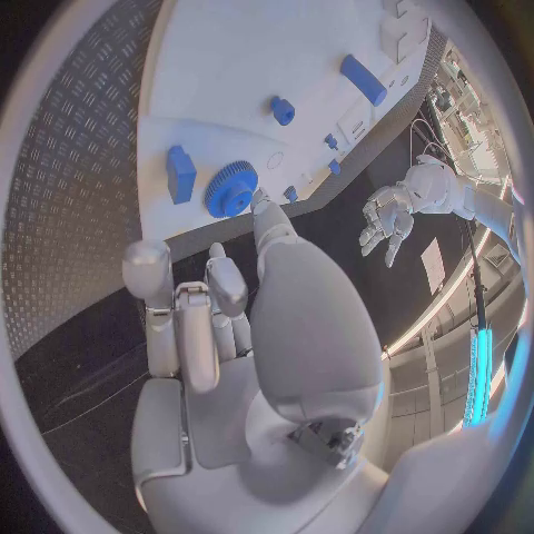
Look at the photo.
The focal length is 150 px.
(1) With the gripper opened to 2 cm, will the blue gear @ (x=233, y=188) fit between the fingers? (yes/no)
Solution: No.
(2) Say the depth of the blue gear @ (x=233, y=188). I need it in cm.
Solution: Estimated at 13.1 cm.
